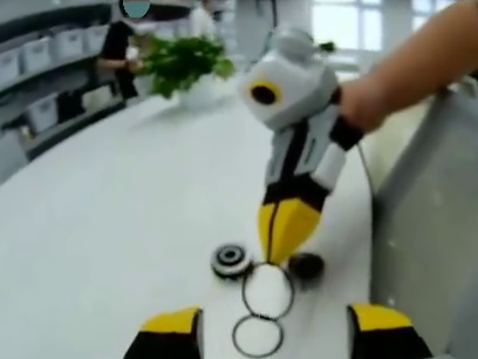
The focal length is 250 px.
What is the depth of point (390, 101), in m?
0.248
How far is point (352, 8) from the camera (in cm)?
371.2
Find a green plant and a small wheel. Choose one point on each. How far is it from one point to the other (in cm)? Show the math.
Green plant: pixel (178, 62), depth ≈ 71.1 cm
Small wheel: pixel (230, 262), depth ≈ 24.1 cm
Offset across the image ≈ 56.9 cm
Depth offset = 71.1 − 24.1 = 47.0 cm
Total distance = √(offset across the image² + depth offset²) = √(56.9² + 47.0²) = 73.8 cm
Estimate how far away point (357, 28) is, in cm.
389.2
